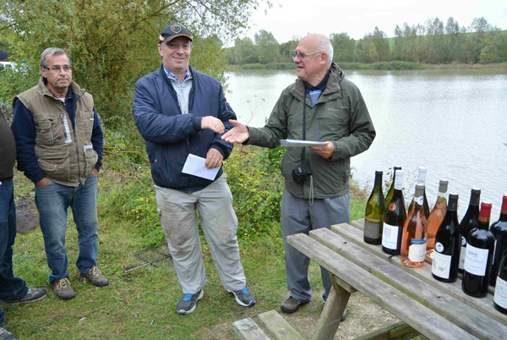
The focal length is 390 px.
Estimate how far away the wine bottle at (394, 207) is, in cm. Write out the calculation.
Opposite edges: (402, 170), (388, 254)
Real size ≈ 40.2 cm
Size in the image = √((402 - 388)² + (254 - 170)²) = 85 px
Depth = focal length · real size / size in the image = 390 · 40.2 / 85 = 184.4 cm
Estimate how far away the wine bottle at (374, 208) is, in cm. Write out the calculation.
Opposite edges: (379, 170), (371, 244)
Real size ≈ 38.1 cm
Size in the image = √((379 - 371)² + (244 - 170)²) = 74 px
Depth = focal length · real size / size in the image = 390 · 38.1 / 74 = 200.8 cm
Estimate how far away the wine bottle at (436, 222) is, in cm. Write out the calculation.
Opposite edges: (448, 181), (426, 251)
Real size ≈ 34.6 cm
Size in the image = √((448 - 426)² + (251 - 181)²) = 73 px
Depth = focal length · real size / size in the image = 390 · 34.6 / 73 = 184.8 cm
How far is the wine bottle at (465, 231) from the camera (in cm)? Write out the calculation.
Opposite edges: (480, 194), (458, 266)
Real size ≈ 31.1 cm
Size in the image = √((480 - 458)² + (266 - 194)²) = 75 px
Depth = focal length · real size / size in the image = 390 · 31.1 / 75 = 161.7 cm
